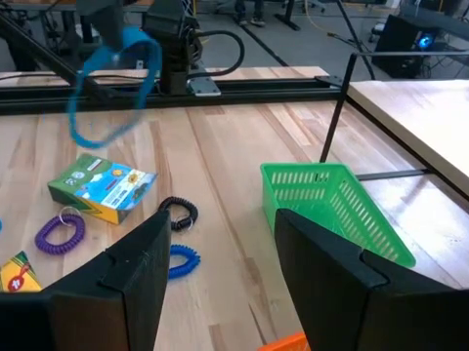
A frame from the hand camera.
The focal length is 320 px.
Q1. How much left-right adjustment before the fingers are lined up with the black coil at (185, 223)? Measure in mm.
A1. Left by 29 mm.

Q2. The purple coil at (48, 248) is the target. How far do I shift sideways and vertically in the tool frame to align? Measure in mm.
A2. Left by 170 mm and down by 133 mm.

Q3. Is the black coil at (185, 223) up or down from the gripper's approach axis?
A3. Down.

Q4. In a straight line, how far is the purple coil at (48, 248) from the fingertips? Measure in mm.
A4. 286 mm.

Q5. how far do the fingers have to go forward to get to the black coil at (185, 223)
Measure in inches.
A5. 9.1 in.

